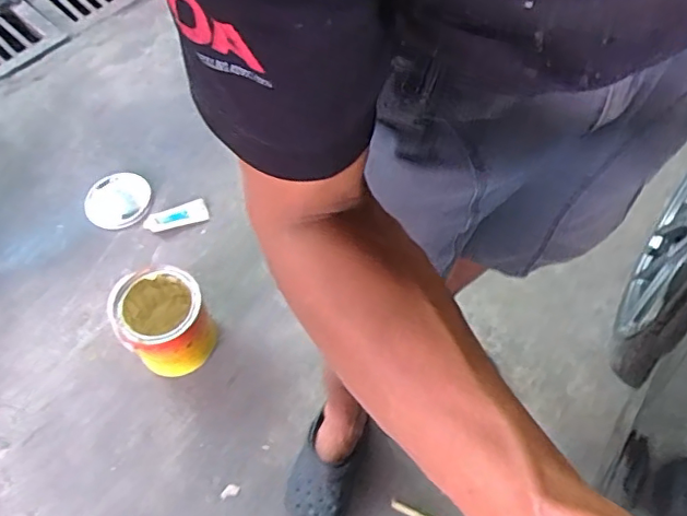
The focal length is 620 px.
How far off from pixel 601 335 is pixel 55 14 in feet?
6.76

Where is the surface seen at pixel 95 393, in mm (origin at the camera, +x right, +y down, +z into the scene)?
(-479, 261, 1173)

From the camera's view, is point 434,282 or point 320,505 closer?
point 434,282

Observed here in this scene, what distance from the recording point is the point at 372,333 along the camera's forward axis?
30.4cm

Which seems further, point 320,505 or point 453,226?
point 320,505

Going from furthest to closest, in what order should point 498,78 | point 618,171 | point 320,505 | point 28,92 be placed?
1. point 28,92
2. point 320,505
3. point 618,171
4. point 498,78

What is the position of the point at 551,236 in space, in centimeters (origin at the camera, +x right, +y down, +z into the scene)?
(25.8, -2.6, 79.1)

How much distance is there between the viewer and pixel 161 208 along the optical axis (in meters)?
1.44

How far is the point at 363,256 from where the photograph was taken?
31.7 centimetres

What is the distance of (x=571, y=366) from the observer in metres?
1.21

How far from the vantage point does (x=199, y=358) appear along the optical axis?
1.19m

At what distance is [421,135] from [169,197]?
3.460 feet

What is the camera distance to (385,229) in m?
0.34

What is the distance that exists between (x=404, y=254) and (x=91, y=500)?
0.99 meters

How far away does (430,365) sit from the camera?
0.987ft

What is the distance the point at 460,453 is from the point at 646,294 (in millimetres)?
922

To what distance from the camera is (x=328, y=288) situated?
311 millimetres

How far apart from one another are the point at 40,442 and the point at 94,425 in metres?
0.10

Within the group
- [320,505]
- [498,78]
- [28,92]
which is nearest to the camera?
[498,78]

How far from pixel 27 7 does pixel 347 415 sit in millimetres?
2031

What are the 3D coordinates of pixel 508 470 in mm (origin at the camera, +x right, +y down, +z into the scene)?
(72, 93, 278)

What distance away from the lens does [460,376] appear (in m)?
0.30

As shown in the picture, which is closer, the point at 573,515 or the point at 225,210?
the point at 573,515
